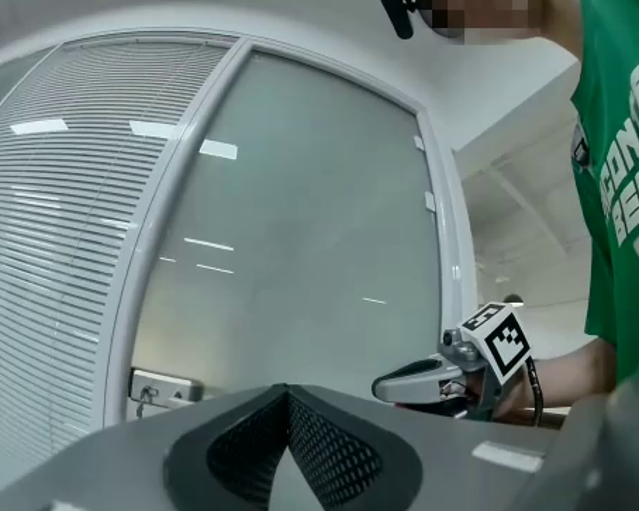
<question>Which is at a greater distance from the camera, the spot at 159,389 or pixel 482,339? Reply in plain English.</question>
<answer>In this photo, of the spot at 159,389 and pixel 482,339, the more distant one is the spot at 159,389.</answer>
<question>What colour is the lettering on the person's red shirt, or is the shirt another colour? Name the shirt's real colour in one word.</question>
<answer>Green</answer>
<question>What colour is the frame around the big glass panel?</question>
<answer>The frame is white.</answer>
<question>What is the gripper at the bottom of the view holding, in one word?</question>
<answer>Nothing</answer>
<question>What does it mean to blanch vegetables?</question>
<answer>Boil briefly, then cool in ice water</answer>
